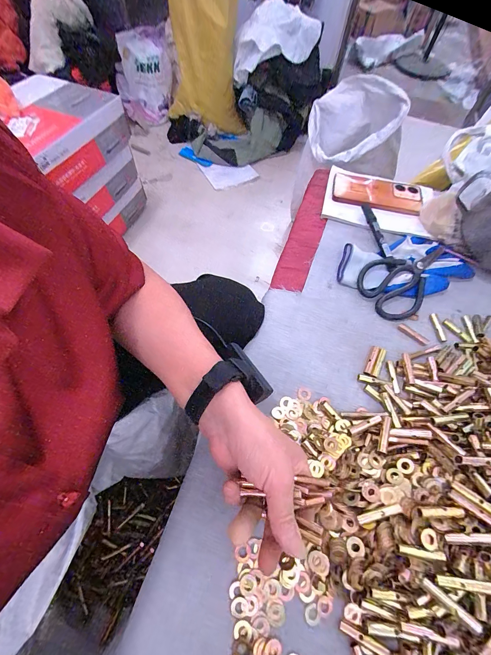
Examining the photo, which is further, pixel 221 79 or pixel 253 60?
pixel 221 79

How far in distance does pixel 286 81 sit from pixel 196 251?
1.966 ft

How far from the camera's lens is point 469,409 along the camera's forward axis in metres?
0.335

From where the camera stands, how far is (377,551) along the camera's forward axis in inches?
11.21

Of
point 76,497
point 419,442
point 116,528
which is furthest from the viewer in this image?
point 116,528

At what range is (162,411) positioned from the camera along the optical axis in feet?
1.417

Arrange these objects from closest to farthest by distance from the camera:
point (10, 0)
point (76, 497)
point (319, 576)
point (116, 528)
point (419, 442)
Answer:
point (76, 497)
point (319, 576)
point (419, 442)
point (116, 528)
point (10, 0)

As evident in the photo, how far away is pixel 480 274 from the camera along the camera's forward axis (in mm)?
446

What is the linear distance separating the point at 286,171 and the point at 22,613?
1.309 m

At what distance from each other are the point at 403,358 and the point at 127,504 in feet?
1.756

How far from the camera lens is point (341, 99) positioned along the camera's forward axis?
2.478 ft

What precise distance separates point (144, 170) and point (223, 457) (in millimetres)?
1171

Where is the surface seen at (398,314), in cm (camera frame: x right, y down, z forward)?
(22.5, -1.9, 42.4)

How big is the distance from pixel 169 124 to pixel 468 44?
120.1 cm

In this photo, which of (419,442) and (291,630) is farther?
(419,442)

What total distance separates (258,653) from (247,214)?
1112mm

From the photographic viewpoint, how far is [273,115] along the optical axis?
103.9cm

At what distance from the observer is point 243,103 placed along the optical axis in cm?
101.9

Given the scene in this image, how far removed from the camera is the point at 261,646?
25.9cm

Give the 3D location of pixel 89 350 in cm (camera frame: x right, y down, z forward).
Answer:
(-14.5, 2.2, 26.8)

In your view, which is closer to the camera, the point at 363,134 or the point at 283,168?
the point at 363,134

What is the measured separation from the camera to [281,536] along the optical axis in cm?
23.9

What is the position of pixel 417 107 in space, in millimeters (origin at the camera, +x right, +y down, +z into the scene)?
(888, -1138, 1492)
